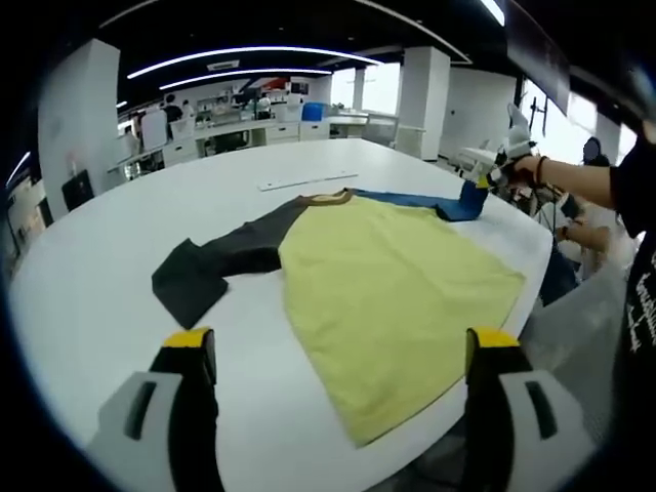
Question: Can you tell how far the blue sleeve @ (431, 202) is from the camera?
Answer: 49.9 centimetres

Question: What distance separates the point at (272, 408) from the camera?
Answer: 14.5 centimetres

Question: the short-sleeved garment @ (390, 297) further than 40 centimetres from cam
Write 1 for yes and 0 for no.
Answer: 0

Question: Guess how far the point at (175, 157) is from the lens.
Answer: 163.7 centimetres

Question: which is deeper the point at (304, 118) or the point at (465, 199)
Answer: the point at (304, 118)

Question: Which is the far one, the point at (441, 257) or the point at (213, 90)?
Answer: the point at (213, 90)

Question: What's the depth to the point at (507, 288)?
Answer: 27.1 centimetres

